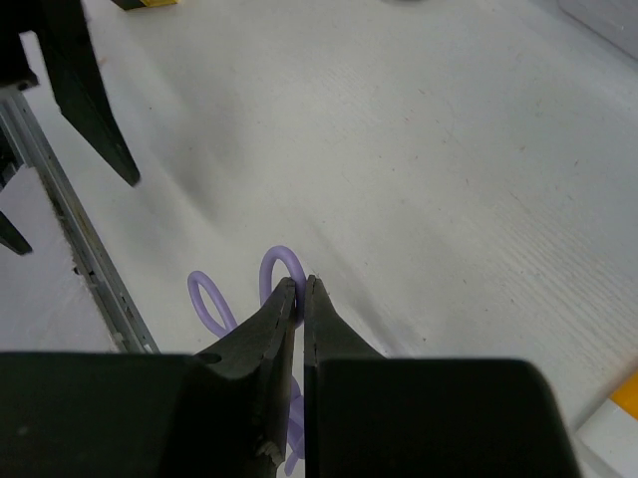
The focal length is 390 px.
| camera-to-spot at 182,336 distance | 13 inches. |
| measured depth of the spot at 609,49 | 9 inches. |
| nearer to lens (the spot at 545,239 / the spot at 57,170) | The spot at 545,239. |
| camera depth of the spot at 488,270 | 9 inches. |
| camera distance difference the spot at 256,251 vs the spot at 385,319 | 2 inches. |
| distance from the spot at 385,319 to the spot at 182,336 | 7 inches. |
